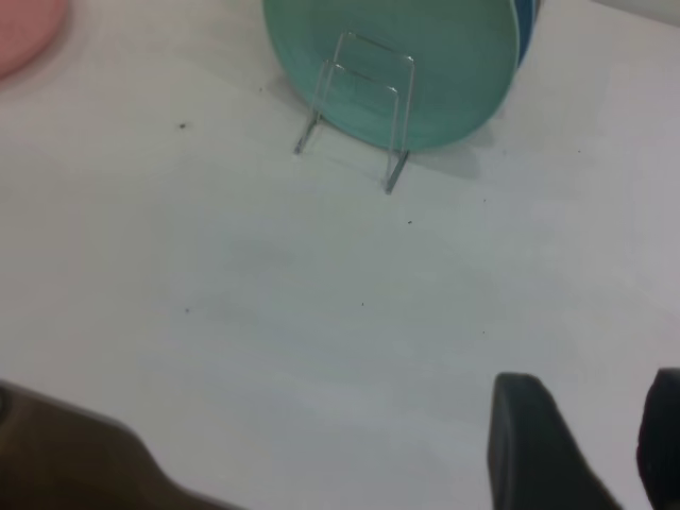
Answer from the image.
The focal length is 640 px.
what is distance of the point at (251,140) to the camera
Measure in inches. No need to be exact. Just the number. 21
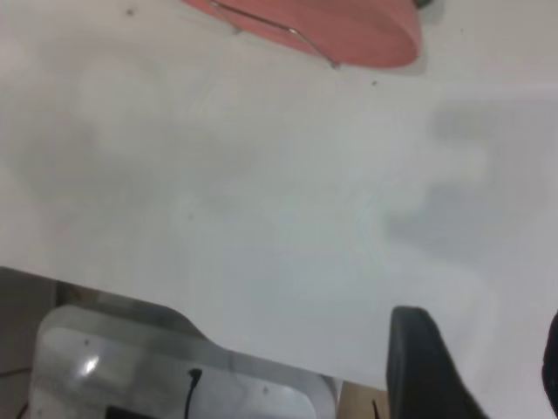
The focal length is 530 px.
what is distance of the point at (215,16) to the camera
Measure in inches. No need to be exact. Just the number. 16
